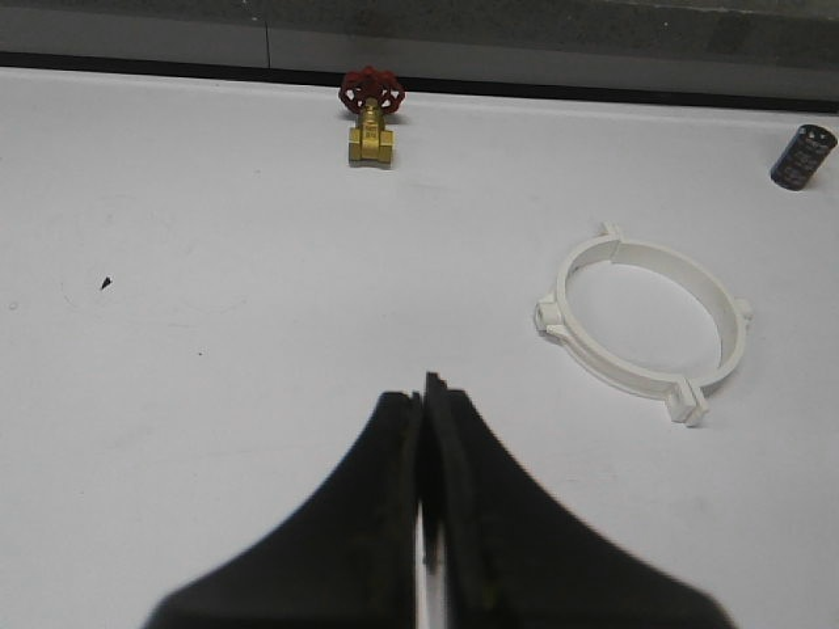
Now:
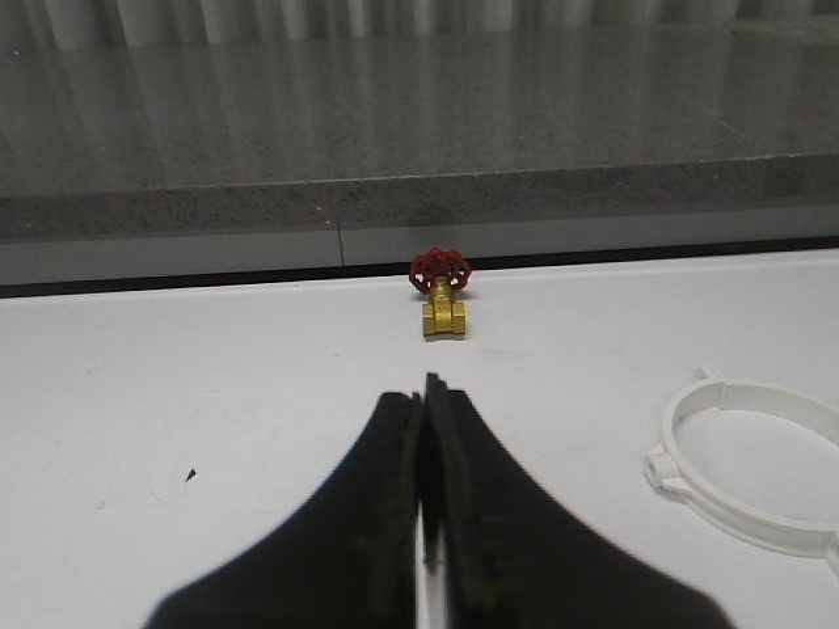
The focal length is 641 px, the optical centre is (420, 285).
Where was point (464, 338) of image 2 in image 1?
[389, 168]
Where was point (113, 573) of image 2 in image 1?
[32, 371]
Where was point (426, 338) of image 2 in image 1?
[351, 164]
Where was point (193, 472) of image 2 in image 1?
[108, 280]
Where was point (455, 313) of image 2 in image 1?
[383, 142]
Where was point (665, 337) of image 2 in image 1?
[580, 187]
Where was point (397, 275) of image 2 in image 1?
[326, 87]
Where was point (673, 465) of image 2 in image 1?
[558, 314]
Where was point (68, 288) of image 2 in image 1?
out of view
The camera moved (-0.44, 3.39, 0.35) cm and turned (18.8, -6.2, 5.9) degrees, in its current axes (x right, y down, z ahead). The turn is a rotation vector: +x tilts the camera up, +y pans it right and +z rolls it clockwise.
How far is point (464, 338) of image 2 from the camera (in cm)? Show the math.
In image 1: (389, 168)
Lens distortion: small
Without the rotation = (389, 168) rotated by (-18.8, 6.2, -5.9) degrees = (458, 380)
Shift in y = 380 - 338 = 42 px
Pixels from centre = 380 - 285 = 95 px
Depth = (focal length * move down - pixels from centre * move ahead) / shift = (641 * 3.39 - 95 * 0.35) / 42 = (2172.99 - 33.25) / 42 = 2139.74 / 42 = 50.9 cm
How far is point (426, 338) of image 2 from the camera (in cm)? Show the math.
In image 1: (351, 164)
Lens distortion: small
Without the rotation = (351, 164) rotated by (-18.8, 6.2, -5.9) degrees = (420, 380)
Shift in y = 380 - 338 = 42 px
Pixels from centre = 380 - 285 = 95 px
Depth = (focal length * move down - pixels from centre * move ahead) / shift = (641 * 3.39 - 95 * 0.35) / 42 = (2172.99 - 33.25) / 42 = 2139.74 / 42 = 50.9 cm
